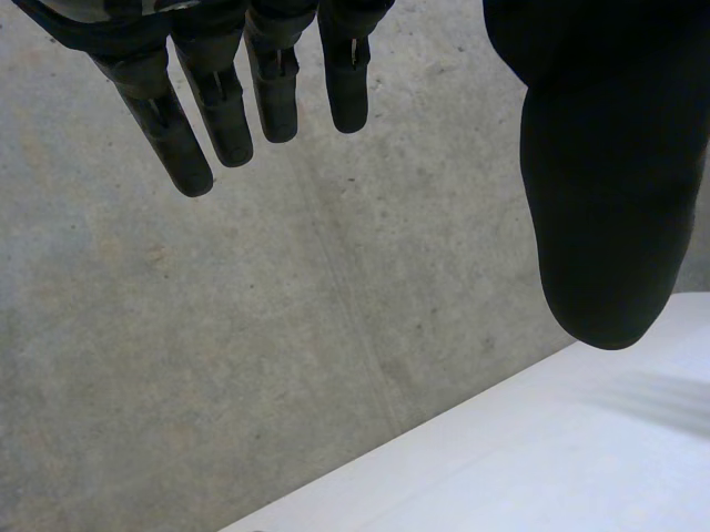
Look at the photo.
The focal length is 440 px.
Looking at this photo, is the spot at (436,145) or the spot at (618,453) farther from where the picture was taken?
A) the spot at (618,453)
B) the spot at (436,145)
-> B
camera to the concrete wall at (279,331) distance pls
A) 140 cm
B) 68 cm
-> B
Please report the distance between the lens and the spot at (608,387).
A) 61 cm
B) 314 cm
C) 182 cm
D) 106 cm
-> A
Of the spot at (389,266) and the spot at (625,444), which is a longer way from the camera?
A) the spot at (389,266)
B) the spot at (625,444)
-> A
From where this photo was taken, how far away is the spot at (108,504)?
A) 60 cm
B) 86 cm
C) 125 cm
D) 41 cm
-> A
